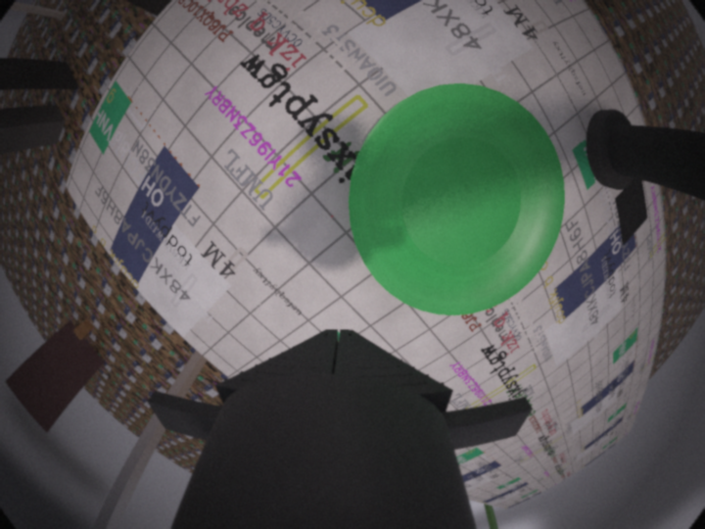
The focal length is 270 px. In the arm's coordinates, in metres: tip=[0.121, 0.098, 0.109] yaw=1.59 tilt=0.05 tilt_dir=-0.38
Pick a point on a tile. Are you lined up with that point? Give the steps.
Tile: pixel (632, 209)
Going straight down, the gripper lands at: (349, 238)
Gap right in the image ≈ 0.359 m
Gap up in the image ≈ 0.054 m
Image right, in the arm's axes = (cos(yaw), sin(yaw)) = (cos(1.59), sin(1.59)) = (-0.019, 1.000)
Image up, in the arm's axes = (-sin(yaw), cos(yaw)) = (-1.000, -0.019)
Move = gap right · image right + gap up · image up = 0.359 · (-0.019, 1.000) + 0.054 · (-1.000, -0.019) = (-0.061, 0.358) m
Goal = tip + move = (0.121, 0.098) + (-0.061, 0.358) = (0.060, 0.456) m
Distance to move = √((-0.061)² + 0.358²) = 0.363 m
Lined up (within 0.02 m)? 0.363 ≥ 0.02, so no
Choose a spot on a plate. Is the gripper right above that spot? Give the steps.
Plate: pixel (456, 199)
Going straight down, the gripper lands at: (349, 238)
Gap right in the image ≈ 0.091 m
Gap up in the image ≈ 0.037 m
Image right, in the arm's axes = (cos(yaw), sin(yaw)) = (cos(1.59), sin(1.59)) = (-0.019, 1.000)
Image up, in the arm's axes = (-sin(yaw), cos(yaw)) = (-1.000, -0.019)
Move = gap right · image right + gap up · image up = 0.091 · (-0.019, 1.000) + 0.037 · (-1.000, -0.019) = (-0.039, 0.090) m
Goal = tip + move = (0.121, 0.098) + (-0.039, 0.090) = (0.082, 0.188) m
Distance to move = √((-0.039)² + 0.090²) = 0.098 m
Lined up (within 0.02 m)? 0.098 ≥ 0.02, so no
